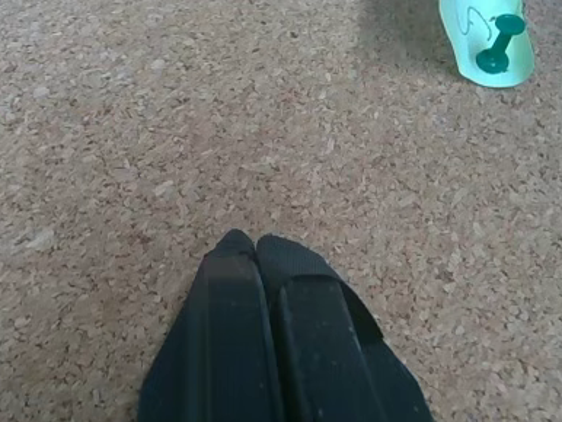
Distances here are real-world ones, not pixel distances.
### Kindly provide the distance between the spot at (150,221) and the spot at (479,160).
7.3cm

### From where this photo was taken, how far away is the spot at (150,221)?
10.7cm

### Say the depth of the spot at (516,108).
14.4cm

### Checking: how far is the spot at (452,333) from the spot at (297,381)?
5.2cm

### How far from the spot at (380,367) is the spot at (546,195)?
7.6cm

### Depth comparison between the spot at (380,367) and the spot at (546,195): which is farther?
the spot at (546,195)

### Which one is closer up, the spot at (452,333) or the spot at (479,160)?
the spot at (452,333)

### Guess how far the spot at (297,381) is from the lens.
6.2cm

